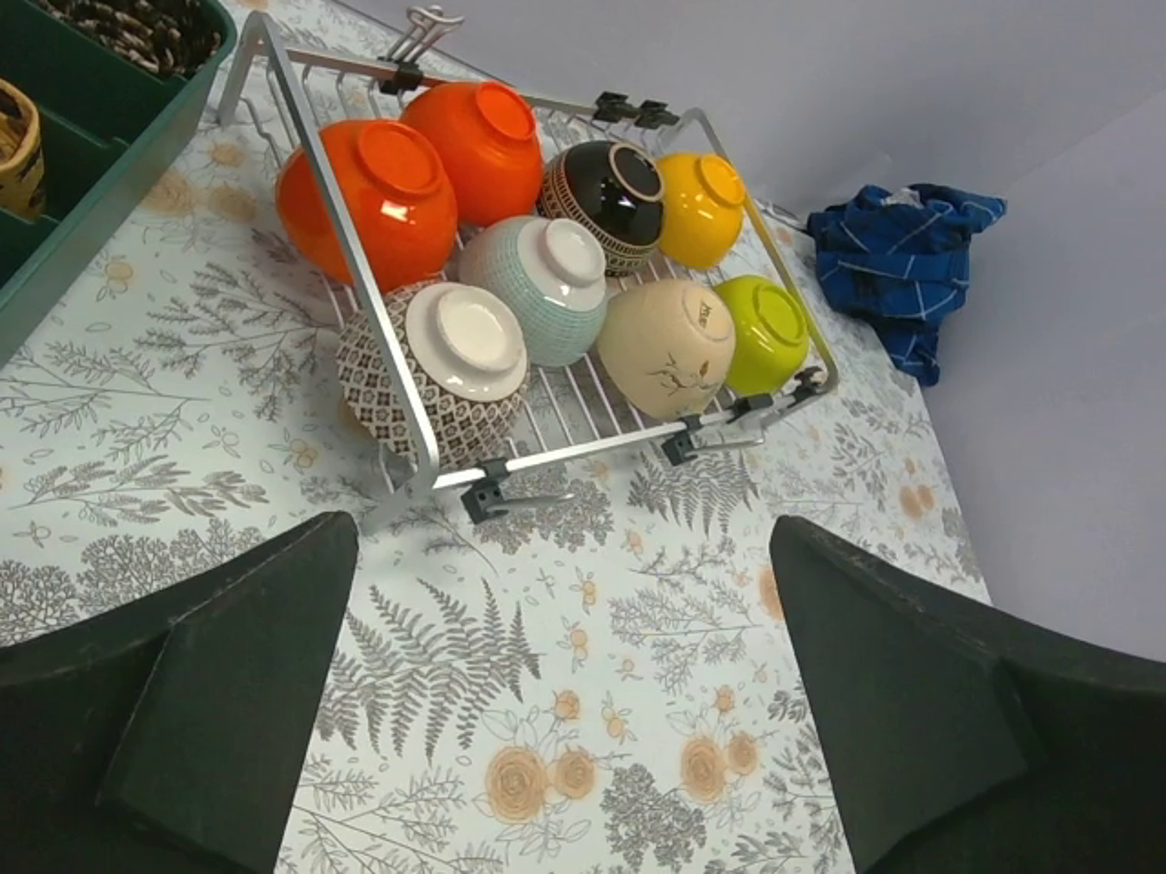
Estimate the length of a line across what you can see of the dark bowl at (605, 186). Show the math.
Real span: about 9.6 cm
Edges: (562, 155), (657, 240)
Span in the image = sqrt((657 - 562)^2 + (240 - 155)^2) = 127 px
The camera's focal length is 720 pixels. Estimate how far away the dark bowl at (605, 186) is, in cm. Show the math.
Distance = focal length * real span / span in the image = 720 * 9.6 / 127 = 54.4 cm
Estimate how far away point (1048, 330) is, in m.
0.839
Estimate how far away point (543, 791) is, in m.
0.415
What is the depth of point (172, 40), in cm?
40.4
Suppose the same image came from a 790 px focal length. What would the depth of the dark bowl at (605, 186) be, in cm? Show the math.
Distance = focal length * real span / span in the image = 790 * 9.6 / 127 = 59.7 cm
